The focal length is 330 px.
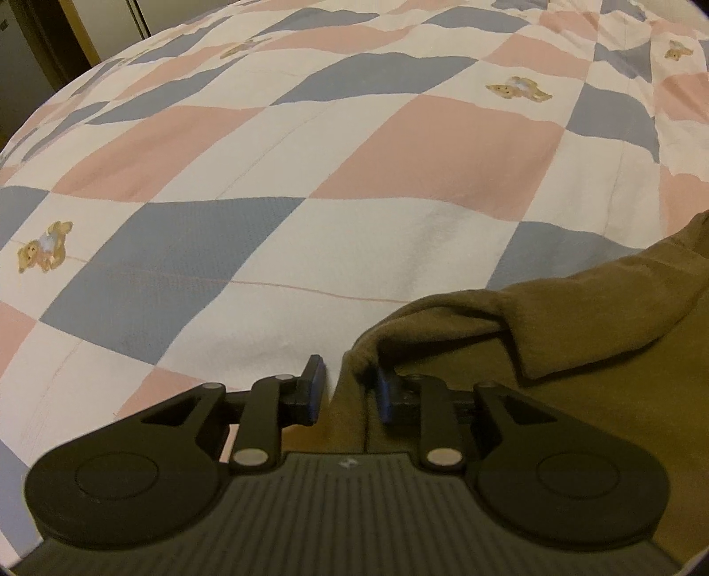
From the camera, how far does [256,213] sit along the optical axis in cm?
20.6

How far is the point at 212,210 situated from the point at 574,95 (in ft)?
1.258

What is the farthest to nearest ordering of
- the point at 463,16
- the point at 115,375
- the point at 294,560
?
the point at 463,16
the point at 115,375
the point at 294,560

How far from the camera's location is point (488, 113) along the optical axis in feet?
0.778

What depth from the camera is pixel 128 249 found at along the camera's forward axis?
206 mm

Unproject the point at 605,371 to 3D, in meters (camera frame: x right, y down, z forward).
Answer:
(0.129, 0.043, 0.126)

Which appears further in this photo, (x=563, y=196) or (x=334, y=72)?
(x=334, y=72)

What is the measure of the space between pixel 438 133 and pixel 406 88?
7.6cm

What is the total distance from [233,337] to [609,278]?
0.205m

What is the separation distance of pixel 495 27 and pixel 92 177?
55.8 cm

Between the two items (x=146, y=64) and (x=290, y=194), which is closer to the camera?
(x=290, y=194)

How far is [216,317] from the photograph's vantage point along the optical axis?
0.178 m

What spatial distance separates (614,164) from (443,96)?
0.556 feet

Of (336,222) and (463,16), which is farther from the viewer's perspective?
(463,16)

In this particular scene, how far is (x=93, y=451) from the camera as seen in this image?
5.0 centimetres

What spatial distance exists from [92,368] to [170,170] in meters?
0.170

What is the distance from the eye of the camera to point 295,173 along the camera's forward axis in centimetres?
21.8

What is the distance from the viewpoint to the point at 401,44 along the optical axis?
0.325m

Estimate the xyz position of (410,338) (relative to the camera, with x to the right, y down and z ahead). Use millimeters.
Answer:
(26, 21, 132)

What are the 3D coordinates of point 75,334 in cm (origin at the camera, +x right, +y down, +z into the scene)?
(-19.7, 3.5, 17.7)

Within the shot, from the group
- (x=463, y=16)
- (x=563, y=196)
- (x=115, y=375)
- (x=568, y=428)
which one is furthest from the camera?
(x=463, y=16)

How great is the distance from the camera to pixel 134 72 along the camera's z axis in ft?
1.358

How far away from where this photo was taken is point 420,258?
182mm
